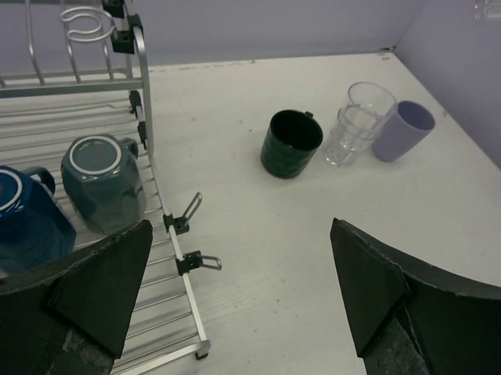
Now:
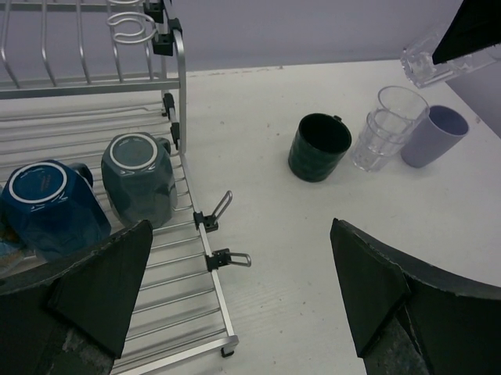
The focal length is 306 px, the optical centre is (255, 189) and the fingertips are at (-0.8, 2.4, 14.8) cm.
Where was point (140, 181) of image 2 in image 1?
[104, 186]
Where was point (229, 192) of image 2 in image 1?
[199, 194]
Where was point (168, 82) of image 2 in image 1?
[130, 82]
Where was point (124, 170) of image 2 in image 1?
[86, 175]
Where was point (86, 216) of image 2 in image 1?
[46, 223]
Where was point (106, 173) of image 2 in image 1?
[66, 179]
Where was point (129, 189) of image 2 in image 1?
[93, 194]
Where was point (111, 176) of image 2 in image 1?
[72, 182]
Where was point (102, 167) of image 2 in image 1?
[62, 172]
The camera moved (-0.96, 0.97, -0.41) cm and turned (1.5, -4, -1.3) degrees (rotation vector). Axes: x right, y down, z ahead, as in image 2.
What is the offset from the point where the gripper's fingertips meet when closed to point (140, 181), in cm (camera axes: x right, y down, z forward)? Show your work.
In image 1: (104, 186)
Lens distortion: small, but there's too little parallax to triangulate reliably
Estimated depth ≈ 30.9 cm
Right of the camera = (x - centre x) · depth / focal length = (140 - 255) · 30.9 / 306 = -11.6 cm
Down from the camera = (y - centre y) · depth / focal length = (181 - 189) · 30.9 / 306 = -0.8 cm
From the fingertips = (right, down, depth) - fingertips = (-11.6, -0.8, 30.9) - (-0.8, 2.4, 14.8) = (-10.8, -3.2, 16.1) cm
Between the fingers? no
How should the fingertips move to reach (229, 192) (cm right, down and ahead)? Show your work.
In image 1: (199, 194)
Lens distortion: small
With the camera's turn undone = (199, 194) rotated by (-1.5, 4, 1.3) degrees = (221, 201)
Disparity in y = 201 - 192 = 9 px, too small to triangulate
Estimated depth ≈ 35.3 cm
Right of the camera = (x - centre x) · depth / focal length = (229 - 255) · 35.3 / 306 = -3.0 cm
Down from the camera = (y - centre y) · depth / focal length = (192 - 189) · 35.3 / 306 = 0.3 cm
From the fingertips = (right, down, depth) - fingertips = (-3.0, 0.3, 35.3) - (-0.8, 2.4, 14.8) = (-2.2, -2.1, 20.5) cm
Between the fingers? no
